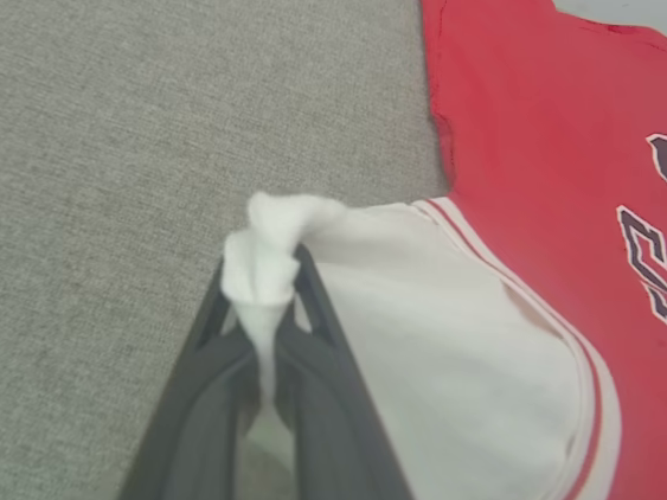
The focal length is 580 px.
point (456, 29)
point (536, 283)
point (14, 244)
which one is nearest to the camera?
point (14, 244)

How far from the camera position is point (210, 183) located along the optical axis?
212mm

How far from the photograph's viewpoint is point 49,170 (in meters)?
0.192

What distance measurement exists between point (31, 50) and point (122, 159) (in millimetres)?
66

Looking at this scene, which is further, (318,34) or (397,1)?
(397,1)

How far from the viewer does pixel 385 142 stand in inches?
10.13

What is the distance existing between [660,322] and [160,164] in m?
0.213

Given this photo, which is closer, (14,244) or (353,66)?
(14,244)

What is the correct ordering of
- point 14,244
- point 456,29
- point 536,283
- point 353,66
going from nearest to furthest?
point 14,244 < point 536,283 < point 353,66 < point 456,29

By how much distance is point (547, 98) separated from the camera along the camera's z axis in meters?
0.325

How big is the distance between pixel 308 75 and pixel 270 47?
0.077 ft

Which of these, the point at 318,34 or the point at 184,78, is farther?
the point at 318,34

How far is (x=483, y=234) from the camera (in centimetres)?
23.6

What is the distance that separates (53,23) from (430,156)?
174 millimetres

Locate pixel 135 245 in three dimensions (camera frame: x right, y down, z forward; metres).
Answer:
(-0.066, -0.001, 0.189)

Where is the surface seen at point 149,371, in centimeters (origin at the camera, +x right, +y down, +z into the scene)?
(-5.5, 3.6, 17.2)

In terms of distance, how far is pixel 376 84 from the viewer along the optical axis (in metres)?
0.282

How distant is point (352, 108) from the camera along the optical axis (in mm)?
264

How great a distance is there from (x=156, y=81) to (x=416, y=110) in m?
0.123

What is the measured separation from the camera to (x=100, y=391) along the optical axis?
0.165 meters

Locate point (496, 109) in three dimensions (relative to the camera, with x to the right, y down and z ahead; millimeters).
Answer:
(83, -72, 299)

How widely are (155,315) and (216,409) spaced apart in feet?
0.385

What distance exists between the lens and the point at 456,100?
0.951ft
